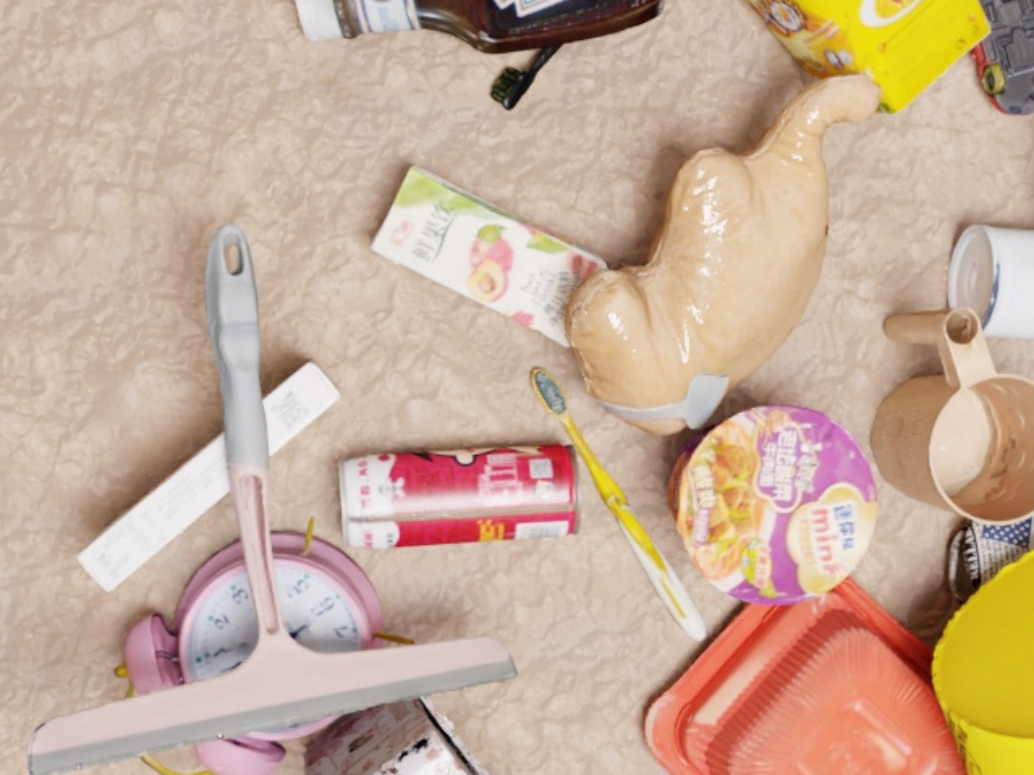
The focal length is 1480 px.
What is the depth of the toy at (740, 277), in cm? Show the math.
Edge pixels: (877, 86), (606, 409)
Physical span across the view ≈ 23.4 cm
Span in the image = sqrt((877 - 606)^2 + (409 - 86)^2) = 422 px
Distance = focal length * physical span / span in the image = 1480 * 23.4 / 422 = 82.1 cm
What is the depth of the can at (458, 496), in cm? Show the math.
Edge pixels: (339, 503), (577, 487)
Physical span across the view ≈ 13.5 cm
Span in the image = sqrt((577 - 339)^2 + (503 - 487)^2) = 239 px
Distance = focal length * physical span / span in the image = 1480 * 13.5 / 239 = 83.6 cm
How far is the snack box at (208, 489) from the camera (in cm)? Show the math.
Edge pixels: (90, 576), (327, 375)
Physical span across the view ≈ 16.7 cm
Span in the image = sqrt((327 - 90)^2 + (576 - 375)^2) = 311 px
Distance = focal length * physical span / span in the image = 1480 * 16.7 / 311 = 79.5 cm
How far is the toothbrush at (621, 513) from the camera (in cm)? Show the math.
Edge pixels: (532, 368), (703, 640)
Physical span across the view ≈ 18.9 cm
Span in the image = sqrt((703 - 532)^2 + (640 - 368)^2) = 321 px
Distance = focal length * physical span / span in the image = 1480 * 18.9 / 321 = 87.1 cm
